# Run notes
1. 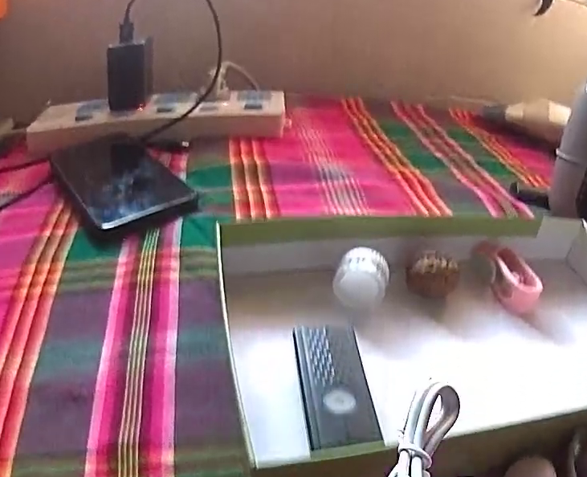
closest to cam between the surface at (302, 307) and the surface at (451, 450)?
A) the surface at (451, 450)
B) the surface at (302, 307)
A)
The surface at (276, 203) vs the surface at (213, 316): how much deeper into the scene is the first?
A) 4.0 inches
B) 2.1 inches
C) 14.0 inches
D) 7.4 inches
A)
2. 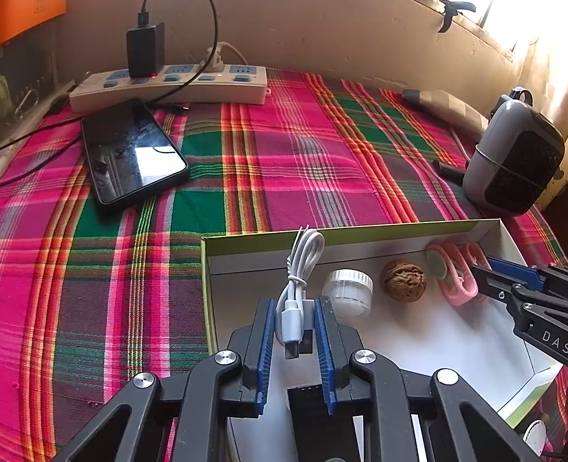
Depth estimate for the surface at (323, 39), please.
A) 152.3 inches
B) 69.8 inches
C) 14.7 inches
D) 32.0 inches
C)
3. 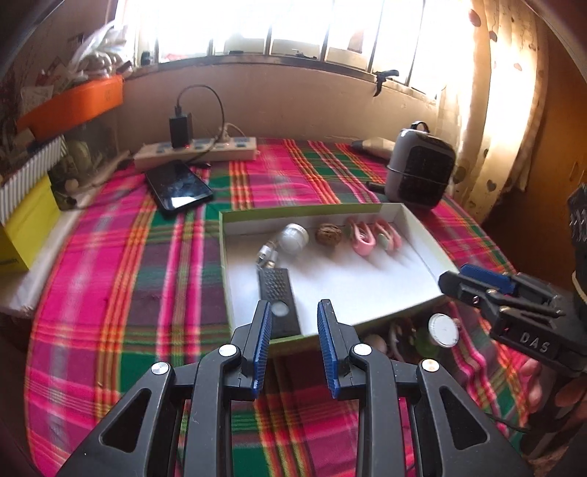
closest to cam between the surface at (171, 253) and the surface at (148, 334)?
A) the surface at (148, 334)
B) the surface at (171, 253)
A)
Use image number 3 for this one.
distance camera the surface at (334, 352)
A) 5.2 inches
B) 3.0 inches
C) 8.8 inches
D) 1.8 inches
B)
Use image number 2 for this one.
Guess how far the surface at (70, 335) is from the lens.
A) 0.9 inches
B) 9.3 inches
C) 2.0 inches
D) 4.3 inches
D)
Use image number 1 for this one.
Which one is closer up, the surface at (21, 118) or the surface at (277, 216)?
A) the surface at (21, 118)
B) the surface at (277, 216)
B)
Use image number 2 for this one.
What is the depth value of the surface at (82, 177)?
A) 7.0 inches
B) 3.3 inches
A)
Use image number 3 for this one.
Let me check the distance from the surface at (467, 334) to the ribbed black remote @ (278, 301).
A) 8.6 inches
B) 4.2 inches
A)
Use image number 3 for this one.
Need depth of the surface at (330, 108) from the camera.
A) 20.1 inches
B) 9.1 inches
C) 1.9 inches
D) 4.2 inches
A)
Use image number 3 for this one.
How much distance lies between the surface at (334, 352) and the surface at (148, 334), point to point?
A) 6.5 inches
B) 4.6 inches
A)
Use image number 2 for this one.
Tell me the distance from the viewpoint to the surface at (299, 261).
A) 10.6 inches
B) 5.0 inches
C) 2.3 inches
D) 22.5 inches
B)
